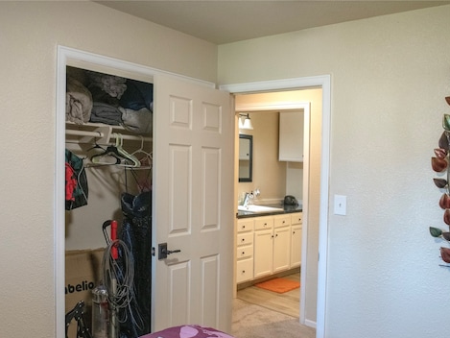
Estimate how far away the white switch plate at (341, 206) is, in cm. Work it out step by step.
Endpoints: (340, 194), (339, 215)
Actual size ≈ 13.8 cm
Size in the image = √((340 − 339)² + (215 − 194)²) = 21 px
Focal length ≈ 430 px
Distance from the camera = focal length × actual size ÷ size in the image = 430 × 13.8 ÷ 21 = 282.6 cm
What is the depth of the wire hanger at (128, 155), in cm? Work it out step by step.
Endpoints: (117, 134), (140, 166)
Actual size ≈ 28.0 cm
Size in the image = √((140 − 117)² + (166 − 134)²) = 39 px
Distance from the camera = focal length × actual size ÷ size in the image = 430 × 28.0 ÷ 39 = 308.7 cm
